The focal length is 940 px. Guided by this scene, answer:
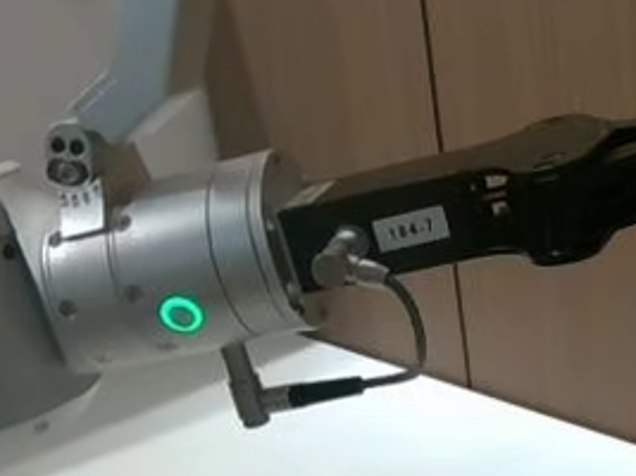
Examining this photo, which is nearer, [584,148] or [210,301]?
[584,148]

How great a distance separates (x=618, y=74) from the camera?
0.546 m

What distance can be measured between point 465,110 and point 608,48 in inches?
5.42

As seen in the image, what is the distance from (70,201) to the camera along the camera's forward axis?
29.8 cm

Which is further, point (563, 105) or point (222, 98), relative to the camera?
point (222, 98)

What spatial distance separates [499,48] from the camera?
625 mm

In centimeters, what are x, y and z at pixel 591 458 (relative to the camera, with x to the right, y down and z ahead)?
(17.9, 14.4, 58.8)

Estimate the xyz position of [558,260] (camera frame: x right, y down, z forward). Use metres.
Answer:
(0.063, 0.006, 0.241)

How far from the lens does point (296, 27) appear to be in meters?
0.826

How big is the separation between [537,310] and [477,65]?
17.4cm

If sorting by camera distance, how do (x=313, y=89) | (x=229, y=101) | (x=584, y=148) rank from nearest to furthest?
(x=584, y=148) < (x=313, y=89) < (x=229, y=101)

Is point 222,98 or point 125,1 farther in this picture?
point 222,98

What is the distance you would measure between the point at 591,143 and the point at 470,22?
41.9 centimetres

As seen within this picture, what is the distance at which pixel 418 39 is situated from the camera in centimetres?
69.5

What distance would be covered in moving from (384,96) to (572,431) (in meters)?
0.297

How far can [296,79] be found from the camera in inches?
33.38

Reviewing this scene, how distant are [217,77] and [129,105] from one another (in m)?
0.691

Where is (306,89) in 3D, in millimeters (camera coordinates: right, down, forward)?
(-8, -126, 836)

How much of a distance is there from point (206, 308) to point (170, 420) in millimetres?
531

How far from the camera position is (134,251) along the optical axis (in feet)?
0.939

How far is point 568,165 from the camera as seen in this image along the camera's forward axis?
233 millimetres

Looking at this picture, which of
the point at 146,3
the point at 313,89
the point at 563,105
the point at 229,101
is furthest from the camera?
the point at 229,101

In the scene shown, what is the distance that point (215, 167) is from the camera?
0.963ft
